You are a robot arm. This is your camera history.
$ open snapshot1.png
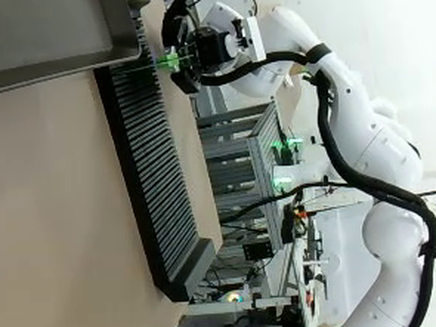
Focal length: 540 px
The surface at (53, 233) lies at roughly 56 centimetres from the camera.
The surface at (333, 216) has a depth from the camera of 287 centimetres.
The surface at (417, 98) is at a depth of 415 centimetres.
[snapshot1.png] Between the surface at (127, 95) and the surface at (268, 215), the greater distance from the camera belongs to the surface at (268, 215).
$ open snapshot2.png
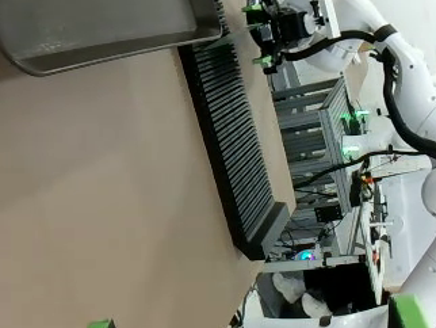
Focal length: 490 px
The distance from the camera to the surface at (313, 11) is 91 centimetres.
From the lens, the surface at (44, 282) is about 42 centimetres away.
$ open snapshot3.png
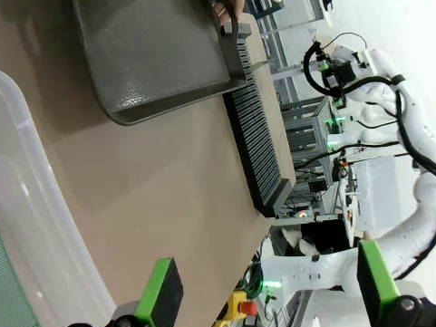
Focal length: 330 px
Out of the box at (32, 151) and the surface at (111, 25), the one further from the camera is the surface at (111, 25).
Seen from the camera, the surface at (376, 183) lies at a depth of 256 centimetres.
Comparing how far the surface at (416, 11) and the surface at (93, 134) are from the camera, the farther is the surface at (416, 11).
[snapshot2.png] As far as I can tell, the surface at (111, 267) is 51 centimetres from the camera.
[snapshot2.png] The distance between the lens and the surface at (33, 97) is 44 centimetres.
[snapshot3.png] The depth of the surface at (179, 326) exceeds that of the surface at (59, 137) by 13 centimetres.
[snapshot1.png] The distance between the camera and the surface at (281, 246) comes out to 280 centimetres.
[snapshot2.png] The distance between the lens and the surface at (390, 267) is 278 centimetres.
